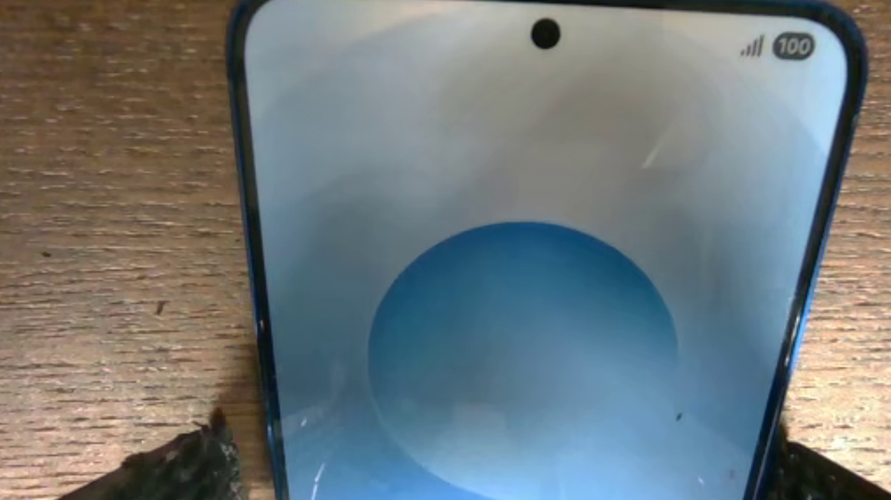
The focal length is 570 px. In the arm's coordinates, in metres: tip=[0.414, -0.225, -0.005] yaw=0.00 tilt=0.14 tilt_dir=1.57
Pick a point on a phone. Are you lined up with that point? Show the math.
Phone: pixel (543, 154)
Spot straight below the gripper: (500, 467)
Gap right in the image ≈ 0.005 m
Gap up in the image ≈ 0.053 m
Image right, in the arm's axes = (cos(yaw), sin(yaw)) = (cos(0.00), sin(0.00)) = (1.000, 0.000)
Image up, in the arm's axes = (-sin(yaw), cos(yaw)) = (0.000, 1.000)
Move = gap right · image right + gap up · image up = 0.005 · (1.000, 0.000) + 0.053 · (0.000, 1.000) = (0.005, 0.053) m
New position = tip + move = (0.414, -0.225) + (0.005, 0.053) = (0.419, -0.172) m
Length of the move = √(0.005² + 0.053²) = 0.053 m
Lined up (within 0.02 m)? 0.053 ≥ 0.02, so no
